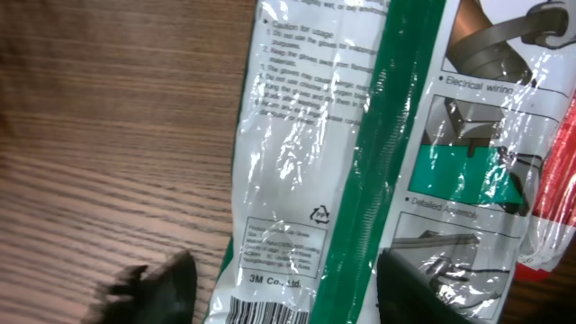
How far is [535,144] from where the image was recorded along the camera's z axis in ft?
0.365

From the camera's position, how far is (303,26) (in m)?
0.115

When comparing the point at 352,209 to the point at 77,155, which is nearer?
the point at 352,209

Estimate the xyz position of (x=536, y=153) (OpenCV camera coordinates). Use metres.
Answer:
(0.096, -0.004, 0.112)

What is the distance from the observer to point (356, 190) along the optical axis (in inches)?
4.71

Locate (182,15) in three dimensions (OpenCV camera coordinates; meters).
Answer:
(-0.048, -0.067, 0.132)

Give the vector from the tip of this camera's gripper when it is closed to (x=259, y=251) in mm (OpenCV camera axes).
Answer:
(-12, 5, 31)

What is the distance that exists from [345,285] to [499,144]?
84 millimetres

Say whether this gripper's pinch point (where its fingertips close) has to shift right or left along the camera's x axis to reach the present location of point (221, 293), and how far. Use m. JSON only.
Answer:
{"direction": "left", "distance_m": 0.030}

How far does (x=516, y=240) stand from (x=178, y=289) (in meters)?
0.130

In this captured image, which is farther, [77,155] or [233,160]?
[77,155]

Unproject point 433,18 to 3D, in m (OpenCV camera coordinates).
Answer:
(0.054, -0.054, 0.108)

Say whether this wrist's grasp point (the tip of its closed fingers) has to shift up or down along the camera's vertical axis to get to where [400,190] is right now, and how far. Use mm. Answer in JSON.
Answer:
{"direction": "up", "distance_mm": 23}

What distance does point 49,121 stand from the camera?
0.479 feet

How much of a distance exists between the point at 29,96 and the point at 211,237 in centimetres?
11.5

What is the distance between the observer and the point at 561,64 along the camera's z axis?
0.107 metres

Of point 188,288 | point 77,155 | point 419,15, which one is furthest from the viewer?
point 77,155

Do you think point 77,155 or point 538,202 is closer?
point 538,202

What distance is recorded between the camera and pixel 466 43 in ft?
0.353

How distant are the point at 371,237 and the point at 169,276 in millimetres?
81

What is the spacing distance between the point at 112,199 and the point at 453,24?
174 mm

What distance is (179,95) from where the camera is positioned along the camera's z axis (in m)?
0.138

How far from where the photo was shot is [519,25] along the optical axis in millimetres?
105

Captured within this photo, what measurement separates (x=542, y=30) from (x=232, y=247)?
0.489ft

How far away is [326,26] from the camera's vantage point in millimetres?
114

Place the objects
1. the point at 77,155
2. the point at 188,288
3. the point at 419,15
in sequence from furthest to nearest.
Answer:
the point at 77,155 > the point at 419,15 > the point at 188,288

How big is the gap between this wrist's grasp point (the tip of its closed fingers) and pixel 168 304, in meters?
0.037
